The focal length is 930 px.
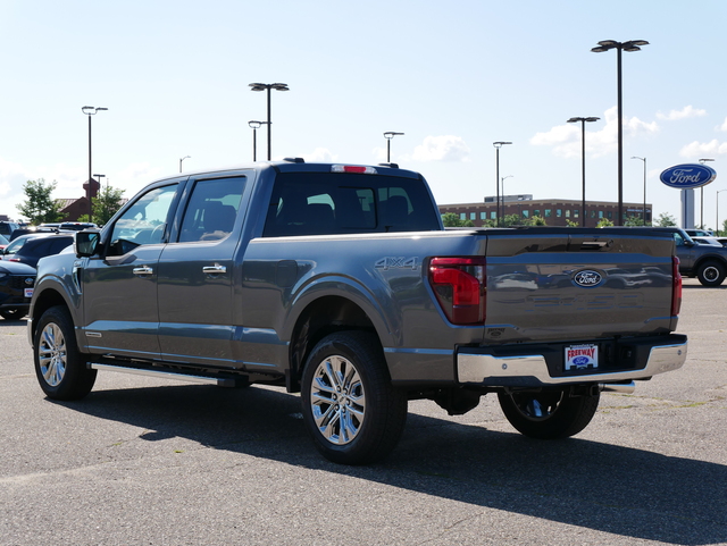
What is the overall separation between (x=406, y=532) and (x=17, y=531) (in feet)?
6.20

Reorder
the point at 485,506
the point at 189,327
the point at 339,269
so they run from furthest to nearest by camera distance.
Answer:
the point at 189,327, the point at 339,269, the point at 485,506

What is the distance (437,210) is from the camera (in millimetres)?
7875

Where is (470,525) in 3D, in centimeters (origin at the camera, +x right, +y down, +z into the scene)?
(53, 125, 459)

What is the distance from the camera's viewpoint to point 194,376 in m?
7.04

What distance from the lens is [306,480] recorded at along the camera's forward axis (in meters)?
5.53

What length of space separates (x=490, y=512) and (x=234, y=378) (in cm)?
255

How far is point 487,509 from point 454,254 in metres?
1.41

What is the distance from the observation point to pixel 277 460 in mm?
6082

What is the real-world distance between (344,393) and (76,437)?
2.24m

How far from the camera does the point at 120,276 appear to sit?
791cm

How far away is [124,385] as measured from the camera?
9742 millimetres

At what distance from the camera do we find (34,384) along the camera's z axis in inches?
378

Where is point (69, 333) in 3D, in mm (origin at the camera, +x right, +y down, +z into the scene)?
(-2703, 554, 8531)

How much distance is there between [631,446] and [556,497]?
5.21 ft

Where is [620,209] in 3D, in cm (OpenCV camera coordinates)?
(965, -239, 3475)

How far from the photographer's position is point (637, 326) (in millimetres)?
5879

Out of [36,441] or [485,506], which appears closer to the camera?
[485,506]

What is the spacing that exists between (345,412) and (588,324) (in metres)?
1.62

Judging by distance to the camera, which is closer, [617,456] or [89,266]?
[617,456]

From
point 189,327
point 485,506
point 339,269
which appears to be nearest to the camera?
point 485,506

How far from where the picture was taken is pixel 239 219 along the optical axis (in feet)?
22.6

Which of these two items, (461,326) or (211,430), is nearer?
(461,326)
